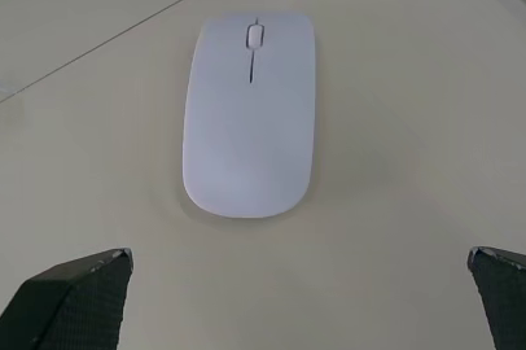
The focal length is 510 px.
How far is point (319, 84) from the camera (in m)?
0.260
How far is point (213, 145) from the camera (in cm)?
25.4
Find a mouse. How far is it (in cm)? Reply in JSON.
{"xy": [250, 112], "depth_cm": 25.9}
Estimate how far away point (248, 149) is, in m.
0.250
